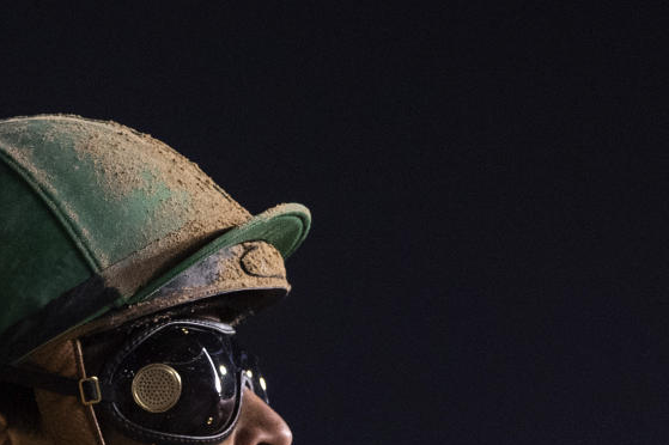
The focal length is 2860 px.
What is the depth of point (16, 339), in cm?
151.2
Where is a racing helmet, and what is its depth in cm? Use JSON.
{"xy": [44, 292], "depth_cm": 151.5}
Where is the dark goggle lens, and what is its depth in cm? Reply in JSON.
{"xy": [181, 383], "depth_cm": 152.7}
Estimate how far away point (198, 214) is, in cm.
155.1
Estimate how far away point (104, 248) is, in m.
1.522
